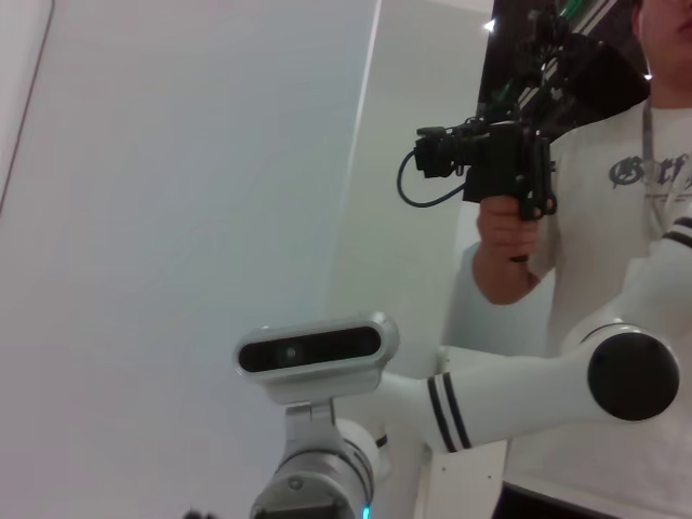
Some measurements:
Input: Is the camera closer to point column 676, row 416 than to the person at pixel column 606, row 216? True or false?
Output: true
Input: Give the depth of point column 51, row 235 relative to the camera. Report lengths in metres.
Output: roughly 0.778 metres
Input: Point column 581, row 75 to the person at pixel column 606, row 216, how far in metres?
Output: roughly 0.345 metres
Input: between point column 320, row 156 and point column 657, row 341 which is further from camera
Output: point column 320, row 156
Input: How far away from the viewer does point column 572, row 207 sit in metres?
Output: roughly 1.003 metres
